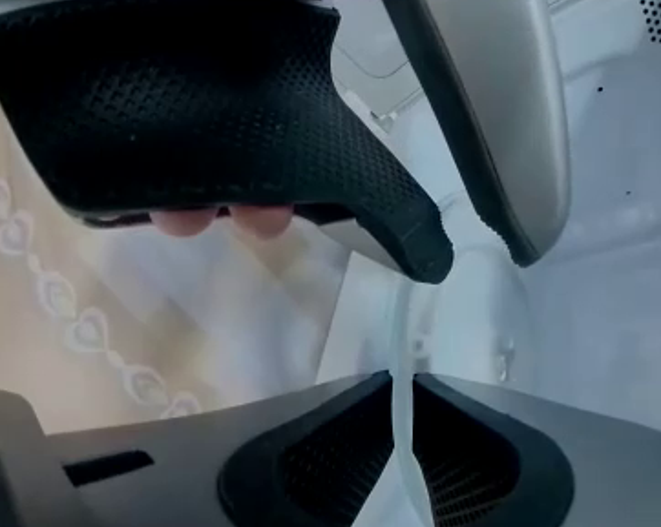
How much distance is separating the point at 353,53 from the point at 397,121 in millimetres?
58

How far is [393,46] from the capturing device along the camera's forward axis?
0.145 metres

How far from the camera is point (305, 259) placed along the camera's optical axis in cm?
16.1

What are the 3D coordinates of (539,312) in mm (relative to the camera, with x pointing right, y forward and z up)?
(221, 242, -59)

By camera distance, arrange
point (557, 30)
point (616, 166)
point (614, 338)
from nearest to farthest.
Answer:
point (557, 30), point (616, 166), point (614, 338)

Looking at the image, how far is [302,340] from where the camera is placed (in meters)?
0.150

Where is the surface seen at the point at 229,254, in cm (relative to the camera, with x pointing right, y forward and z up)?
(-5.0, 14.0, 0.4)

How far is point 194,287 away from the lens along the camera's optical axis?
12.9 cm

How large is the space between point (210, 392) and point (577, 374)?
1.067 ft

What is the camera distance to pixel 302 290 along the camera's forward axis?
156mm

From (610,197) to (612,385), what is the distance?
19.4cm

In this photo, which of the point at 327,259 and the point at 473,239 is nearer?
the point at 327,259

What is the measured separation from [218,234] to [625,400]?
0.358 meters

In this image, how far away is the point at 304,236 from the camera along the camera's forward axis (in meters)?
0.163

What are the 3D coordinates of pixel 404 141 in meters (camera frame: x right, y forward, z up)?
(0.046, 0.166, 0.080)

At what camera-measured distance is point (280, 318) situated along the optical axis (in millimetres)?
147

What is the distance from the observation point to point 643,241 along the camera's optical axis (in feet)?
0.580

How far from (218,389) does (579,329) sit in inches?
13.33

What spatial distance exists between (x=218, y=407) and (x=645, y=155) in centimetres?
33.6

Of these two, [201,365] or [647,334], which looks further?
[647,334]

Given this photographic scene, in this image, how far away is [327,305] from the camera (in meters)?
0.162

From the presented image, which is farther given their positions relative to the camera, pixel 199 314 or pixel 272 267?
pixel 272 267

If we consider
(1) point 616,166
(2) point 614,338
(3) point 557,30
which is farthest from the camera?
(2) point 614,338
